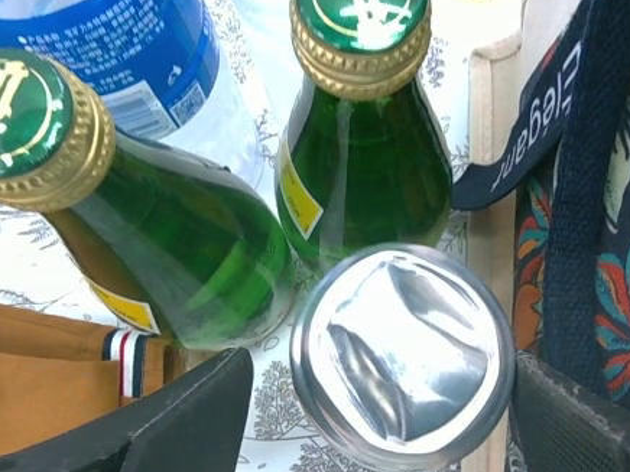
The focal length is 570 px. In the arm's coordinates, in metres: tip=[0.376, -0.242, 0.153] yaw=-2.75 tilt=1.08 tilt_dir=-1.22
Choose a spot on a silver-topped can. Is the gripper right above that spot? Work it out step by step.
Silver-topped can: pixel (403, 350)
Going straight down, the gripper lands at: (376, 365)
Offset right in the picture ≈ 0.005 m
Offset up in the picture ≈ 0.001 m
Picture right, in the arm's axes = (cos(yaw), sin(yaw)) = (cos(-2.75), sin(-2.75)) = (-0.924, -0.382)
Picture up, in the arm's axes = (-sin(yaw), cos(yaw)) = (0.382, -0.924)
Move = offset right * picture right + offset up * picture up = 0.005 * (-0.924, -0.382) + 0.001 * (0.382, -0.924) = (-0.004, -0.003) m
New position = tip + move = (0.376, -0.242) + (-0.004, -0.003) = (0.372, -0.245) m
Distance to move = sqrt((-0.004)^2 + (-0.003)^2) = 0.005 m
Lined up (within 0.02 m)? 0.005 < 0.02, so yes
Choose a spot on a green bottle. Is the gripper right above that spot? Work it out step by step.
Green bottle: pixel (177, 244)
Going straight down, the gripper lands at: (376, 365)
Offset right in the picture ≈ -0.055 m
Offset up in the picture ≈ 0.032 m
Picture right, in the arm's axes = (cos(yaw), sin(yaw)) = (cos(-2.75), sin(-2.75)) = (-0.924, -0.382)
Picture up, in the arm's axes = (-sin(yaw), cos(yaw)) = (0.382, -0.924)
Move = offset right * picture right + offset up * picture up = -0.055 * (-0.924, -0.382) + 0.032 * (0.382, -0.924) = (0.063, -0.009) m
New position = tip + move = (0.376, -0.242) + (0.063, -0.009) = (0.439, -0.251) m
Distance to move = sqrt(0.063^2 + (-0.009)^2) = 0.064 m
Lined up (within 0.02 m)? 0.064 >= 0.02, so no
